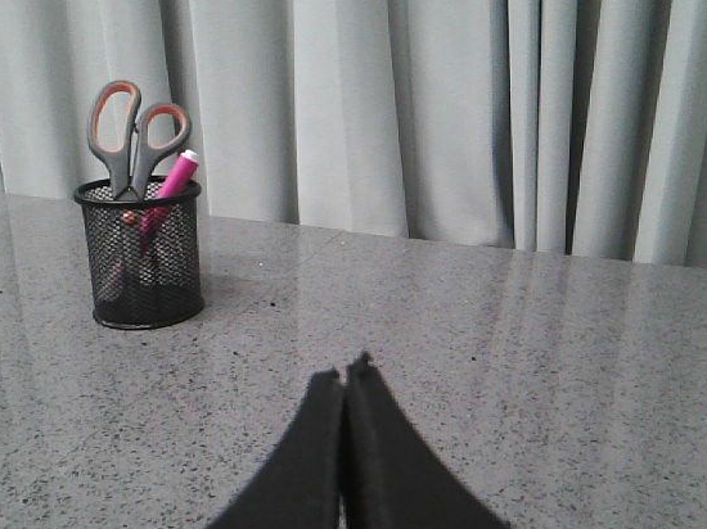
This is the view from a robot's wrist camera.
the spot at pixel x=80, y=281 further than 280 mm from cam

Yes

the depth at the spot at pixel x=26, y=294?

It's roughly 522 mm from the lens.

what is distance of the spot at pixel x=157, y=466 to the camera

Roughly 315 mm.

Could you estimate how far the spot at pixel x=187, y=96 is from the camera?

Looks like 764 mm.

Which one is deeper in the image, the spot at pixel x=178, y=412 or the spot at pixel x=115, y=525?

The spot at pixel x=178, y=412 lies farther out.

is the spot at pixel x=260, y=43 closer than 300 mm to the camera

No

